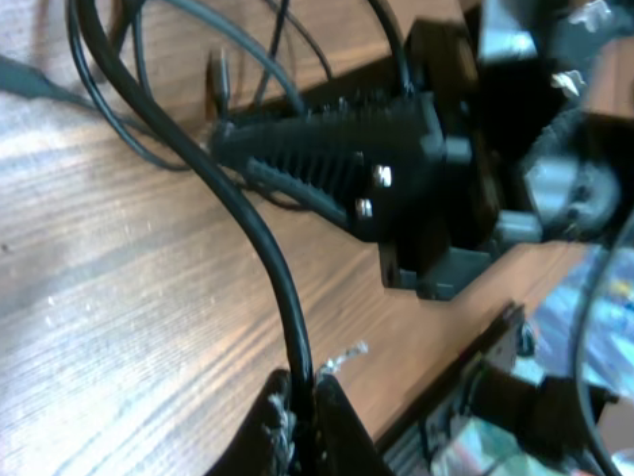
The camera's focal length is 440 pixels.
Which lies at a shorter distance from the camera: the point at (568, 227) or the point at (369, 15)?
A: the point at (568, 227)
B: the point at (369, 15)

A: the point at (568, 227)

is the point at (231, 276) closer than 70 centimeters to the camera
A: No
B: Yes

B: Yes

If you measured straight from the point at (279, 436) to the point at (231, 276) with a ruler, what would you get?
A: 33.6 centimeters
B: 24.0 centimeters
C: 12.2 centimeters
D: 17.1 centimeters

B: 24.0 centimeters

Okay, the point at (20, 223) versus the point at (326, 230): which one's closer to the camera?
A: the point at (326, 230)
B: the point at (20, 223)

B: the point at (20, 223)

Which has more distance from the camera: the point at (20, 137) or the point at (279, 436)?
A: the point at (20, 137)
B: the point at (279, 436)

A: the point at (20, 137)

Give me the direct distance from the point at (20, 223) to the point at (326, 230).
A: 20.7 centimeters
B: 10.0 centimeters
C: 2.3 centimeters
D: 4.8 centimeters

A: 20.7 centimeters

